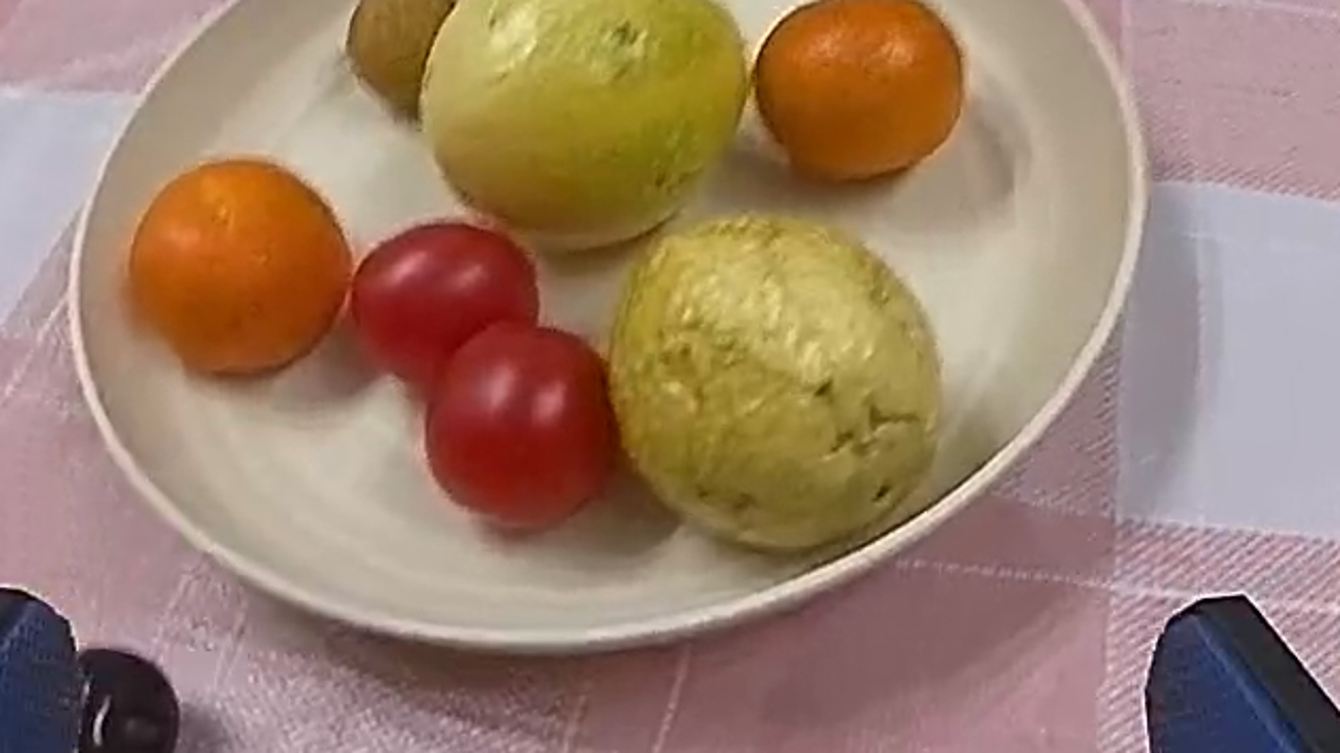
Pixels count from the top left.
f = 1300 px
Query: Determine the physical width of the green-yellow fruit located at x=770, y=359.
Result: 4.5 cm
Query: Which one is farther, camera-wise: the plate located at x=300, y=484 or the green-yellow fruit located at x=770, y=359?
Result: the plate
